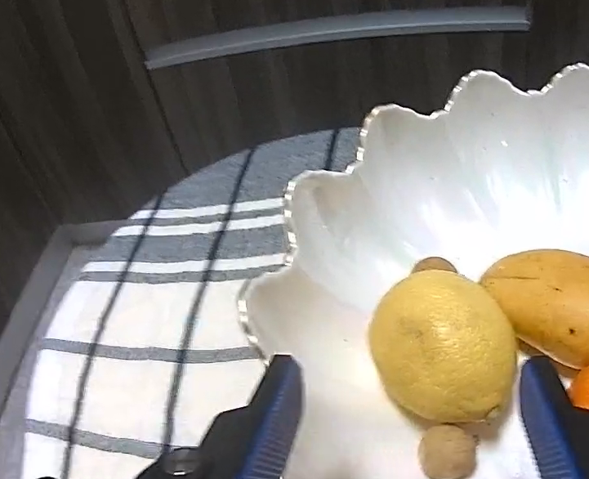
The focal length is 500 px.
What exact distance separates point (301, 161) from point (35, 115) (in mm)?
746

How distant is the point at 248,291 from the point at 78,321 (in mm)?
166

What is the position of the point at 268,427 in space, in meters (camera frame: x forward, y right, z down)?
(0.095, -0.006, 0.037)

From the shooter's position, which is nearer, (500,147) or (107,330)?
(500,147)

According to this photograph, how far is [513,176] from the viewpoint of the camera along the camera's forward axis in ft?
0.849

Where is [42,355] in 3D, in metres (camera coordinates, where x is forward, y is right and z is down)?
(0.284, -0.162, 0.071)

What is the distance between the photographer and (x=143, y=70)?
77.4cm

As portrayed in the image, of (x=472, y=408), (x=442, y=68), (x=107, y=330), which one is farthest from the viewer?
(x=442, y=68)

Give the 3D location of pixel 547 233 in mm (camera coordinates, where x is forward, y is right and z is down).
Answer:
(250, 137, -3)

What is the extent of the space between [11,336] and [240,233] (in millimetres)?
856

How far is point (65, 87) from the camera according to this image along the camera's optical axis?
2.666 feet

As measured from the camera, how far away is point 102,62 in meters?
0.771

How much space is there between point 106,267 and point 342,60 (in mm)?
514

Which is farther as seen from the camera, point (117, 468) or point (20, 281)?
point (20, 281)

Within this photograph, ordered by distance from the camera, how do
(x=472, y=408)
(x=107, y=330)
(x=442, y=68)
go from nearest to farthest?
(x=472, y=408), (x=107, y=330), (x=442, y=68)

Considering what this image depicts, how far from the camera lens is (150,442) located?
0.227 meters

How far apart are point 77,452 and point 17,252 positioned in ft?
2.872

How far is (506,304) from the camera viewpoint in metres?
0.198

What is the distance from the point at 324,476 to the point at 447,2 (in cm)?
65.3

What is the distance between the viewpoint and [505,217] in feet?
0.844

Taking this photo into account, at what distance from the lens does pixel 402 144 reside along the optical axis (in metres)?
0.253

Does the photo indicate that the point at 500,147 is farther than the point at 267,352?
Yes

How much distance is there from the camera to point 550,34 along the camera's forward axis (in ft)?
2.027
